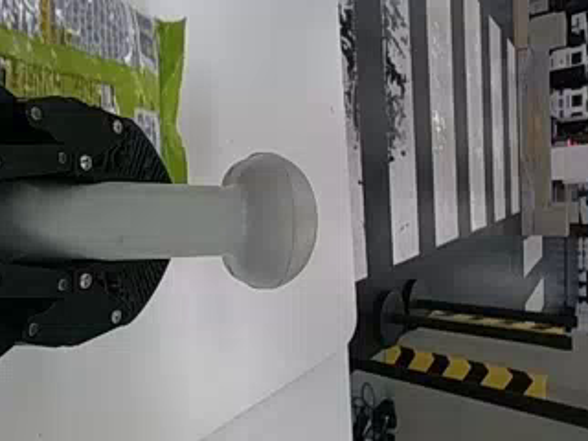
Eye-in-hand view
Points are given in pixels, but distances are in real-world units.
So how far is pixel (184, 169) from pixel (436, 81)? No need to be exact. 310 cm
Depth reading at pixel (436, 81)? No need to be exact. 299 cm
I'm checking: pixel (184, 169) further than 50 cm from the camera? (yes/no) no
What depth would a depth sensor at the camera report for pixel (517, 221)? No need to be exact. 547 cm
